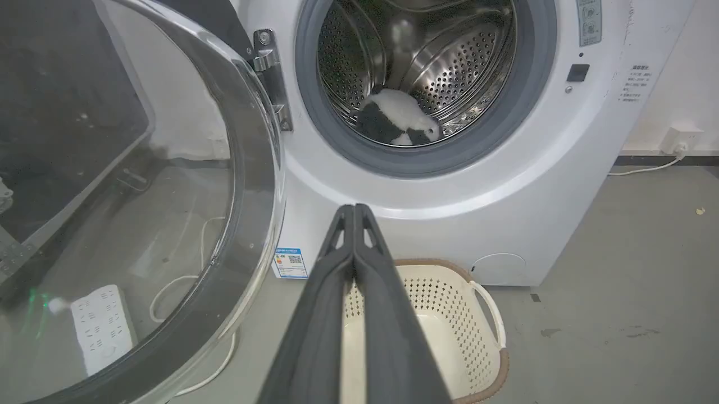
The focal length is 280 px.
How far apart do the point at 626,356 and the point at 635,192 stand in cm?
61.5

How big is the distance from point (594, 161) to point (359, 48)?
0.551 meters

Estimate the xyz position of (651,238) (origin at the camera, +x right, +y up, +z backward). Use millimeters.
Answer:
(810, -119, -707)

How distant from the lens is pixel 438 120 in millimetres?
642

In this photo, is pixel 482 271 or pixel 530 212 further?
pixel 482 271

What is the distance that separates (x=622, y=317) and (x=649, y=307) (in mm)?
79

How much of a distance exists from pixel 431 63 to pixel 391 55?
0.103m

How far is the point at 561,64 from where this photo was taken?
34.1 cm

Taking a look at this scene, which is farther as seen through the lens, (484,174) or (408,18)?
(408,18)

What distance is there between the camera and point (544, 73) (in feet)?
1.147

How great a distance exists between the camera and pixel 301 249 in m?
0.584

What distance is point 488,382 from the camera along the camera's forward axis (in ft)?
1.267

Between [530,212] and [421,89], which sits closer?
[530,212]

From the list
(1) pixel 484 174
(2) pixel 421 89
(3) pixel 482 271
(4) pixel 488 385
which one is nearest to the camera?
(4) pixel 488 385

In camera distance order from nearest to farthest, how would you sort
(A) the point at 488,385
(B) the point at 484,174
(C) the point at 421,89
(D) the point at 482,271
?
(A) the point at 488,385, (B) the point at 484,174, (D) the point at 482,271, (C) the point at 421,89

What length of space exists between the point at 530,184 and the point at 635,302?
17.88 inches

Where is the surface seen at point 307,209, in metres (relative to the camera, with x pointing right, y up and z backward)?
(-0.092, -0.026, -0.508)

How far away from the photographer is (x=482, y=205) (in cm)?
47.2

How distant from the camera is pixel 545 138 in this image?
40.4cm

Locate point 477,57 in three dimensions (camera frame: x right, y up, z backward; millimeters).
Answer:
(272, 312, -608)

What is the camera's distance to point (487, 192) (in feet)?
1.540

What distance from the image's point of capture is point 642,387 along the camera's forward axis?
0.454 m

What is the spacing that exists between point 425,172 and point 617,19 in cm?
30.2
